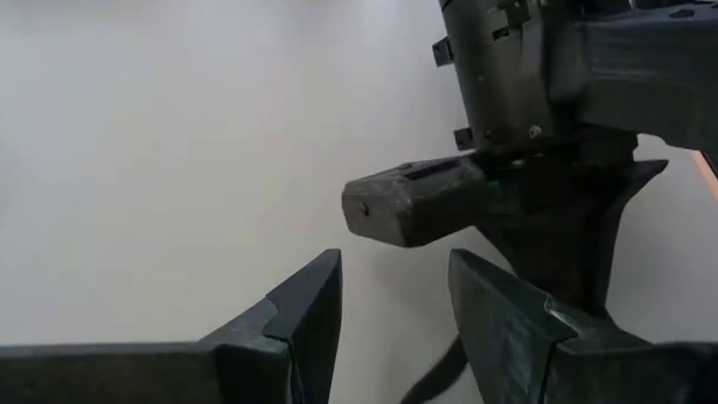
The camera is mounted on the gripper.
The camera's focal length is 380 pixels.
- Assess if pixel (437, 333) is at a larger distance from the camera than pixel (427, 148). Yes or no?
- No
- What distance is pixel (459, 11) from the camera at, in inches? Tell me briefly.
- Somewhere near 5.8 inches.
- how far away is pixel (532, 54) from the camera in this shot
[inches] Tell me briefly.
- Close to 5.1 inches.
